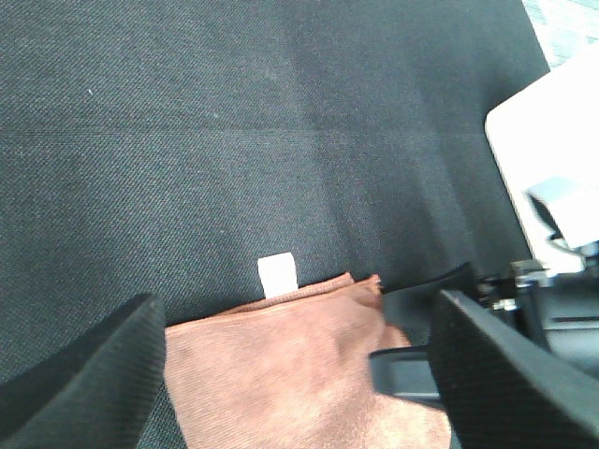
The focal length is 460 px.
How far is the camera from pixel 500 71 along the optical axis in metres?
0.58

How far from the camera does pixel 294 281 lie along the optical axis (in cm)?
32.4

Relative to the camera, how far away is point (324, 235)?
1.153ft

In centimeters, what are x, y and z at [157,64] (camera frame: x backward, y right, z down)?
(-31.9, -9.6, -9.6)

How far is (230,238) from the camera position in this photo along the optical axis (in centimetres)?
30.7

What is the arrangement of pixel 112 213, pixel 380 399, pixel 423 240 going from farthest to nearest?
1. pixel 423 240
2. pixel 380 399
3. pixel 112 213

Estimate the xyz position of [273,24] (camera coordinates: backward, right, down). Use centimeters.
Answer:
(-39.1, -2.0, -15.1)

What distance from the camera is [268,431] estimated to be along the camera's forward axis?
0.28m

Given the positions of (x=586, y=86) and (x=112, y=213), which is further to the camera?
(x=586, y=86)

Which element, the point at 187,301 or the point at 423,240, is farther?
the point at 423,240

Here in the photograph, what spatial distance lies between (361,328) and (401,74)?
0.26 meters

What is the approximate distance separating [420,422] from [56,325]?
0.26 m

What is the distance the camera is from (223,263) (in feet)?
0.98

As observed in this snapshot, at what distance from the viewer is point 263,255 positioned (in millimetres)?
317

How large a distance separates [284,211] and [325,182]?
0.05 meters

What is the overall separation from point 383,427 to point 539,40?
59.0cm

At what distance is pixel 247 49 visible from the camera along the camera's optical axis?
14.45 inches

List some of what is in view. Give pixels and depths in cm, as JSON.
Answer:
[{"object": "tag", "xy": [277, 273], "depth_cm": 31.8}, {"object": "towel", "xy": [291, 374], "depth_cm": 30.1}]
